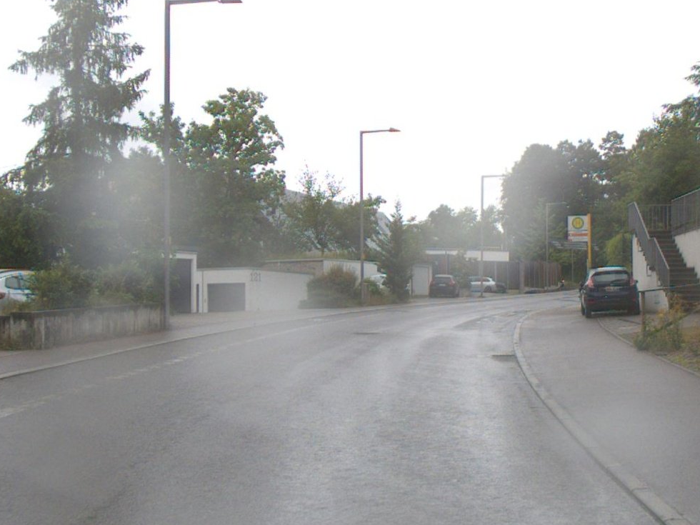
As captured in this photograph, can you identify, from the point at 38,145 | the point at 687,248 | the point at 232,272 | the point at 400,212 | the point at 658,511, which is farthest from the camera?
the point at 400,212

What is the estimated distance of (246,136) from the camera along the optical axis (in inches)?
2668

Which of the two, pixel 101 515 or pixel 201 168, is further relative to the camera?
pixel 201 168

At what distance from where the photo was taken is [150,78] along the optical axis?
29.9 m

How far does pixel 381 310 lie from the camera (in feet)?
167

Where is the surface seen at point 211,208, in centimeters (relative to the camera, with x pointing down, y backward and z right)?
(-286, -6467, -777)

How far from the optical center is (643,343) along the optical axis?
22.1m

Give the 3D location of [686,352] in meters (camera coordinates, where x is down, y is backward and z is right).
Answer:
(1.55, -20.64, 6.06)

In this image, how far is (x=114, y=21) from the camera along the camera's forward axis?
107 ft

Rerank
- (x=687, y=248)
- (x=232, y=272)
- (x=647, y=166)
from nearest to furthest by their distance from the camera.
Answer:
1. (x=687, y=248)
2. (x=647, y=166)
3. (x=232, y=272)

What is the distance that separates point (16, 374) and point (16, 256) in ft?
55.8

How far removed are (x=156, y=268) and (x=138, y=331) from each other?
108 inches

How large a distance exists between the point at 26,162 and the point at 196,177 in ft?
107

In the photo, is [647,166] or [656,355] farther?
[647,166]

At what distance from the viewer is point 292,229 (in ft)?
230

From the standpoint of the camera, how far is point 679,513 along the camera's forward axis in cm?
752

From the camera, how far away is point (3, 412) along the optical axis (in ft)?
42.8

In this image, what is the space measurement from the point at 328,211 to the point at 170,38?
1784 inches

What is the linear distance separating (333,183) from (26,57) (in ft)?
144

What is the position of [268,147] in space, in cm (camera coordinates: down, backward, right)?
(-625, -6603, -466)

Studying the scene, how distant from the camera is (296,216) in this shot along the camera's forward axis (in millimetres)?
73735

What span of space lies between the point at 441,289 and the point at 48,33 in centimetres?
4834

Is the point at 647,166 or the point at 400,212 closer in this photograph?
the point at 647,166
